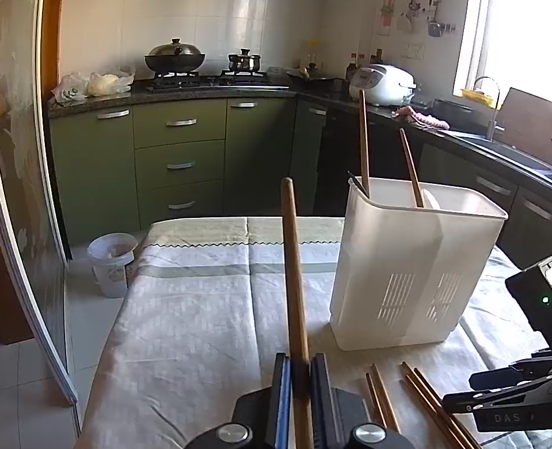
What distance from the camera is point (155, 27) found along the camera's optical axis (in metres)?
1.805

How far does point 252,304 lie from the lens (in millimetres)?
380

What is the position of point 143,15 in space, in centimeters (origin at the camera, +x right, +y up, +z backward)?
(-78.9, 126.0, -173.4)

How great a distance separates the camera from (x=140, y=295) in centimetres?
37.8

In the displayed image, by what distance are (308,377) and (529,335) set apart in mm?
408

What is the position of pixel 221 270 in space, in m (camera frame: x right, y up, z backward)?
(-0.067, -0.055, -0.435)

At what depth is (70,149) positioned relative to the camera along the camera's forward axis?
1418 millimetres

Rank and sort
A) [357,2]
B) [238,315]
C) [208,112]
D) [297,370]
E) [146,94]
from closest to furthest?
[297,370]
[238,315]
[146,94]
[208,112]
[357,2]

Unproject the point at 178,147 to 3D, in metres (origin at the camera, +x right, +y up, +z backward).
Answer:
(-0.482, 0.390, -1.686)

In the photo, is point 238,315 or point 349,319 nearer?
point 349,319

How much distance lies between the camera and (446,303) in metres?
0.308

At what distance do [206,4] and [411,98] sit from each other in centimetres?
135.3

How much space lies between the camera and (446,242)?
27.1cm

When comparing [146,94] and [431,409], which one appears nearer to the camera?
[431,409]

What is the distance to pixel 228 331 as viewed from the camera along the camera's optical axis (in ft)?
1.115

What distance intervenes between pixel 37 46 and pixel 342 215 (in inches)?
62.52

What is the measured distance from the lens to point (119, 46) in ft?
5.752

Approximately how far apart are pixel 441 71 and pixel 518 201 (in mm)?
1060

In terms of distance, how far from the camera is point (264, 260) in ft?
1.517

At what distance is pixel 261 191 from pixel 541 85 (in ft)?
5.315

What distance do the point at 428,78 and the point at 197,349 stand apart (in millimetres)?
1878

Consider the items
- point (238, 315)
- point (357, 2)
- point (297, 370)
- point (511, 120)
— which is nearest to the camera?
point (297, 370)
